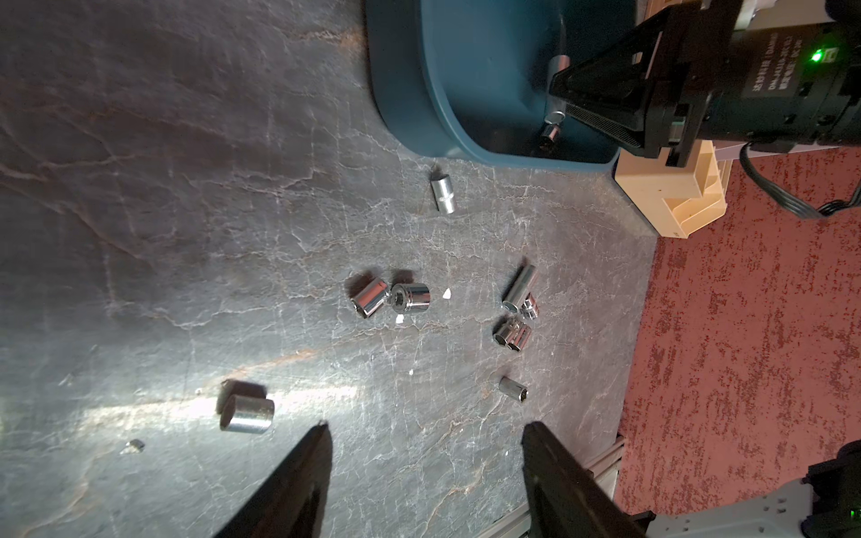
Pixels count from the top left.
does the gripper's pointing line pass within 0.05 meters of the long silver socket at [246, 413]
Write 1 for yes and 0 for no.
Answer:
0
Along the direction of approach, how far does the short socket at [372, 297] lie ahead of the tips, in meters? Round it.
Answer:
0.09 meters
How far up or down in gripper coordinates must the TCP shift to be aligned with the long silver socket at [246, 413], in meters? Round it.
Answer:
down: 0.04 meters
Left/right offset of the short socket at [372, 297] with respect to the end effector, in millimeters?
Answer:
left: 33 millimeters
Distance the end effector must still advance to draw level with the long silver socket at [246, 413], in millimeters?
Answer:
39 millimeters
